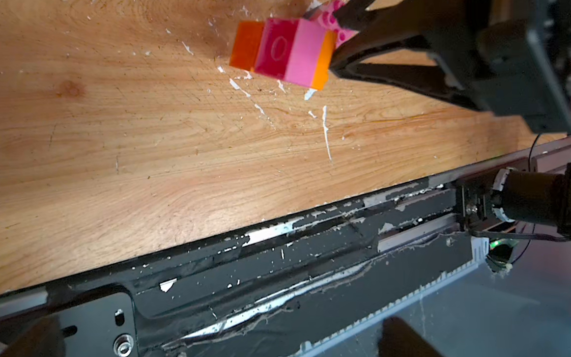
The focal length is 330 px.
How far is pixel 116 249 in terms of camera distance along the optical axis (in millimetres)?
226

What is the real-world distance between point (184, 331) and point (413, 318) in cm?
30.5

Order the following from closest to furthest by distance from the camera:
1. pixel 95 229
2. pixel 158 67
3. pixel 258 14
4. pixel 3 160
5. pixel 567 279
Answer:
1. pixel 3 160
2. pixel 95 229
3. pixel 158 67
4. pixel 258 14
5. pixel 567 279

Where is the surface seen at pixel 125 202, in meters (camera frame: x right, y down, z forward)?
(-0.119, 0.017, 0.228)

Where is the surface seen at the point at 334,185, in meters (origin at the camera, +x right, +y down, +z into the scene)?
(0.048, 0.005, 0.368)

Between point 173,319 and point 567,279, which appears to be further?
point 567,279

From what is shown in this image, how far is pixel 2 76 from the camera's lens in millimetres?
173

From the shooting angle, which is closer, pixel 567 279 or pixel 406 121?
pixel 406 121

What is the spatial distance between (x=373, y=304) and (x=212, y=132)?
267mm

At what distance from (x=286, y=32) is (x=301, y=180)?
0.155 m

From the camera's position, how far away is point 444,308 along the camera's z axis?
50.4cm

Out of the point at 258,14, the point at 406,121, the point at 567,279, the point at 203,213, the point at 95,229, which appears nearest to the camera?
the point at 95,229

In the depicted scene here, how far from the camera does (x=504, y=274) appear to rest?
2.012 ft

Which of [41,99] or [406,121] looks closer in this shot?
[41,99]

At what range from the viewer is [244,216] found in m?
0.297

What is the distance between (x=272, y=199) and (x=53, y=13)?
0.743ft

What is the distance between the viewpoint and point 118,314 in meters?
0.228

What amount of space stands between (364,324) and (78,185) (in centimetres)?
32.9

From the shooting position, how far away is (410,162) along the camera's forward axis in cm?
45.2

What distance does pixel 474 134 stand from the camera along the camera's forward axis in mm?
549

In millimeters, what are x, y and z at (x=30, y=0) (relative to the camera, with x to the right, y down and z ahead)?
(-167, -110, 180)

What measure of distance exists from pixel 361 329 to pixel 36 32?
0.404m

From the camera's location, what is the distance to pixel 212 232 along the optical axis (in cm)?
27.6
